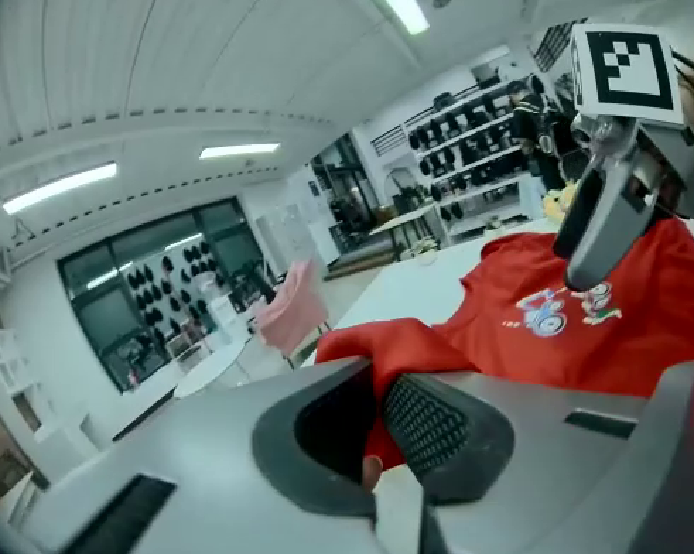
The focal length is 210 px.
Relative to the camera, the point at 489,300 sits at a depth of 31.8 centimeters.
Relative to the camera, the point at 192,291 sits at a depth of 349.7 centimeters.
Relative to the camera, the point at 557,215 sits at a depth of 37.2 centimeters.
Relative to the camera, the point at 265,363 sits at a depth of 250.0 centimeters.
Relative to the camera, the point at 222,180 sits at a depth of 374.5 centimeters.
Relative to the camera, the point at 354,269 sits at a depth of 424.1 centimeters.
